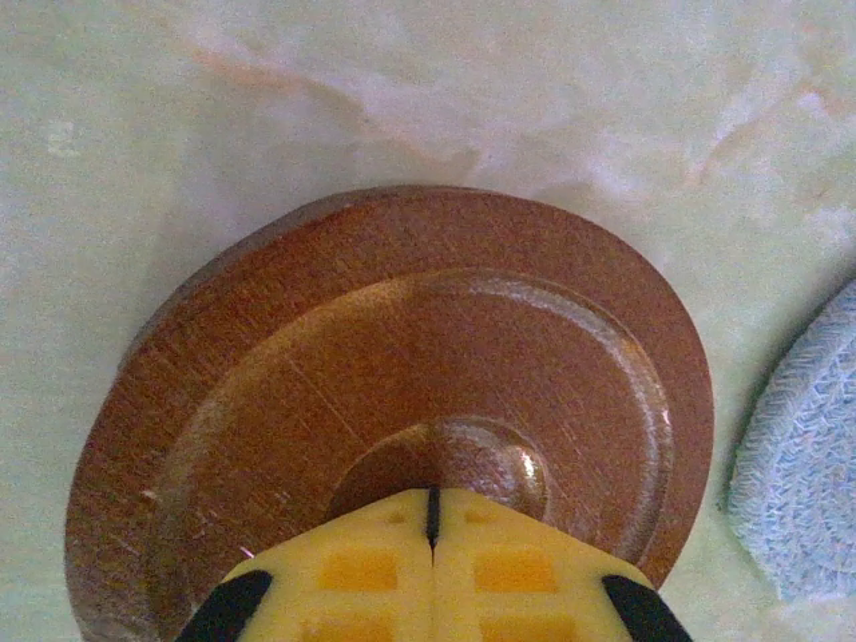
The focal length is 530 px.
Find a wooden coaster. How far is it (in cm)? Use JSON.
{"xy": [425, 335], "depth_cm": 7.9}
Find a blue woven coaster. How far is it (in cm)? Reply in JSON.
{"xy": [792, 502], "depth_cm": 12.4}
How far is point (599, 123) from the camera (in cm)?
8.5
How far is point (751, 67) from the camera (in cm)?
9.0
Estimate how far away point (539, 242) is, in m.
0.079
